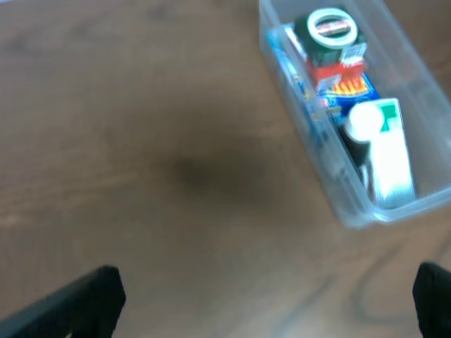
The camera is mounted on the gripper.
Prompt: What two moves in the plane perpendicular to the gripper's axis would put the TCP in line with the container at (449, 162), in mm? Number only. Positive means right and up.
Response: (197, -60)

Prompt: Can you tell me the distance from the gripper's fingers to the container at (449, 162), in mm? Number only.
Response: 302

